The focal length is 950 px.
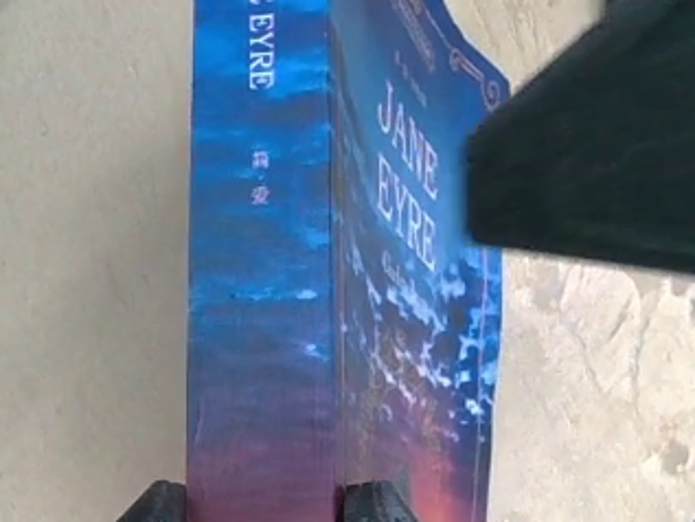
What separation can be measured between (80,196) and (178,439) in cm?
7.2

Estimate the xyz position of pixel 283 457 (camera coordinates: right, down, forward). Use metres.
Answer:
(-0.010, 0.030, 0.139)

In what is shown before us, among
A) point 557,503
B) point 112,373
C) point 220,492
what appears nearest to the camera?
point 220,492

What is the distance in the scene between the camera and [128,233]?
26.4 centimetres

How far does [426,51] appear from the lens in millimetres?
224

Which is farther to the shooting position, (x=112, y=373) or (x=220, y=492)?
(x=112, y=373)

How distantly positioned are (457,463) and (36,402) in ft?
0.366

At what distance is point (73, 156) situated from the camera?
26.0 centimetres

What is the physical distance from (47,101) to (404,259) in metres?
0.118

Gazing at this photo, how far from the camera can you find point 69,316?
0.253 meters

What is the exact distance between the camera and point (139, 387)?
258 mm

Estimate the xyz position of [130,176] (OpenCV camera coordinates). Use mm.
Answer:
(-61, -23, 266)

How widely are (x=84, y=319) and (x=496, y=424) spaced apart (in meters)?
0.137

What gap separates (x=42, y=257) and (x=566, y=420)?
17.9cm

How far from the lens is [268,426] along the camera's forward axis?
14.1 centimetres

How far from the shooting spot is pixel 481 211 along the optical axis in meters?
0.100

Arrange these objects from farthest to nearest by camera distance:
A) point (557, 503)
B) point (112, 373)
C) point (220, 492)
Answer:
point (557, 503) > point (112, 373) > point (220, 492)

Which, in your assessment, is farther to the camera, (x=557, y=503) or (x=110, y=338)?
(x=557, y=503)

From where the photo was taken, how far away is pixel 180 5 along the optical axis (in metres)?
0.280

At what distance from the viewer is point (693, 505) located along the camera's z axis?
338 mm

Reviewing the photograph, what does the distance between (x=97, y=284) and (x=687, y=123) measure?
0.197 meters

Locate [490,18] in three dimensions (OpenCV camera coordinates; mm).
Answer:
(48, -81, 328)

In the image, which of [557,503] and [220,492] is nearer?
[220,492]
